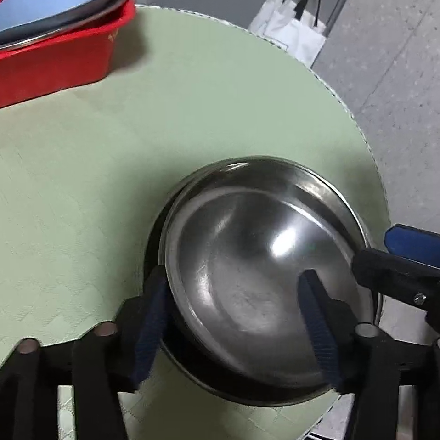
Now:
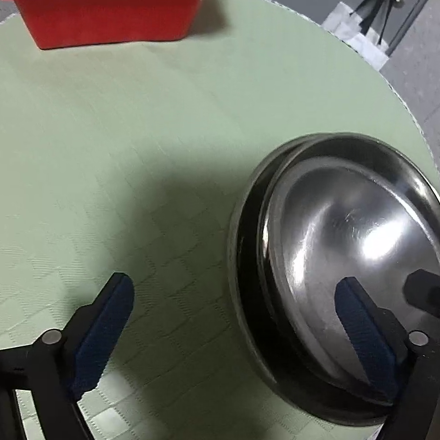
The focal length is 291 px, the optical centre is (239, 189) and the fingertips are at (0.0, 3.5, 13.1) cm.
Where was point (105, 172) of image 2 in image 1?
[50, 219]
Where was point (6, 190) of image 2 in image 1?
out of view
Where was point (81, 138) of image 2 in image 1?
[27, 193]
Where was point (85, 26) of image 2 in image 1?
[16, 86]
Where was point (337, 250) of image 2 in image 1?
[249, 261]
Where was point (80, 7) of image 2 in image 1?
[8, 72]
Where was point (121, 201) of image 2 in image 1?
[66, 244]
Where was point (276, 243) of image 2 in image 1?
[174, 277]
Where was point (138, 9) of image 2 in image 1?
[59, 62]
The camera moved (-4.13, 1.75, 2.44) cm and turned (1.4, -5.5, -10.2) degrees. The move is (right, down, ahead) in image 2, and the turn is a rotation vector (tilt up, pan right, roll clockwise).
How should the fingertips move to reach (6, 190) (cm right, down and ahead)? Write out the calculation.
In image 1: out of view, so can't triangulate
Estimated depth ≈ 15.6 cm
Right of the camera ≈ -16.5 cm
Down from the camera ≈ 0.1 cm
From the fingertips = (right, down, depth) - fingertips = (-16.5, 0.1, 15.6) - (0.0, 3.5, 13.1) = (-16.5, -3.4, 2.5) cm
Would closing now pinch that exact spot? no
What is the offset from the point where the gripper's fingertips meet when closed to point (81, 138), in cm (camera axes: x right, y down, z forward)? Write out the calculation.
In image 1: (27, 193)
Lens distortion: noticeable, but triangulation still works here
Without the rotation = (27, 193) rotated by (-1.4, 5.5, 10.2) degrees = (69, 167)
Disparity in y = 167 - 138 = 29 px
Pixels from centre = 167 - 189 = -22 px
Depth = (focal length * move down - pixels from centre * move ahead) / disparity = (291 * 1.75 - (-22) * 2.44) / 29 = (509.25 - (-53.68)) / 29 = 562.93 / 29 = 19.4 cm
Right of the camera ≈ -11.9 cm
Down from the camera ≈ -3.9 cm
From the fingertips = (right, down, depth) - fingertips = (-11.9, -3.9, 19.4) - (0.0, 3.5, 13.1) = (-11.9, -7.4, 6.3) cm
Would closing now pinch that exact spot? no
